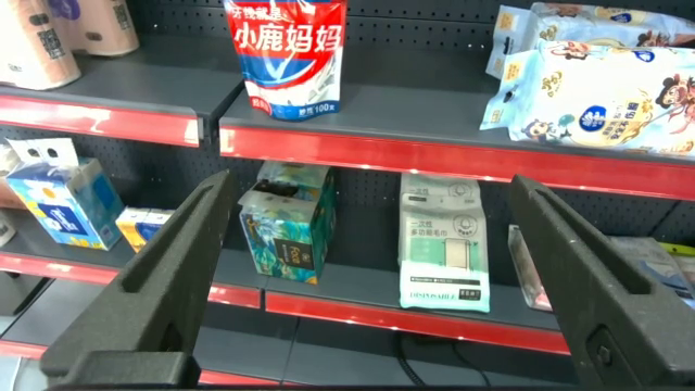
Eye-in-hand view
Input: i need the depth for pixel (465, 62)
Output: roughly 59.5 centimeters
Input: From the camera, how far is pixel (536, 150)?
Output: roughly 41.8 centimeters
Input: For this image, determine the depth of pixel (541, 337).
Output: roughly 66.5 centimeters
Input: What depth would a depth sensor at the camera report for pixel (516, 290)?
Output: roughly 72.3 centimeters
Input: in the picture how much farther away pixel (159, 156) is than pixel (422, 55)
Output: roughly 23.1 centimeters
